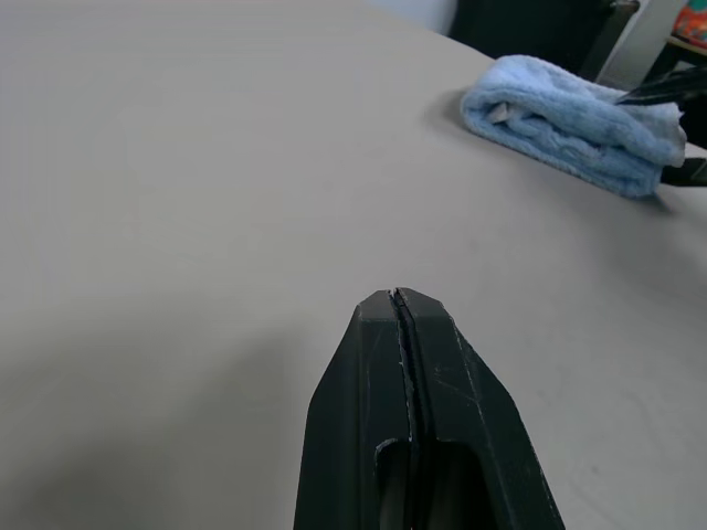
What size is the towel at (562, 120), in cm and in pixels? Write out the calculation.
Physical span ≈ 16.6 cm
Edge pixels: (467, 90), (683, 160)
Span in pixels = √((683 - 467)² + (160 - 90)²) = 227 px
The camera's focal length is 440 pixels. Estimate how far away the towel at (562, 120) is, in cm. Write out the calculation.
Depth = focal length · physical span / span in pixels = 440 · 16.6 / 227 = 32.2 cm
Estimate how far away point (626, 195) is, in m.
0.344
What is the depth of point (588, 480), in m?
0.152
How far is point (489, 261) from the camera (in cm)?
23.0
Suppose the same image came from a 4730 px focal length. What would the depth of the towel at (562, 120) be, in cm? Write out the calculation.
Depth = focal length · physical span / span in pixels = 4730 · 16.6 / 227 = 345.9 cm
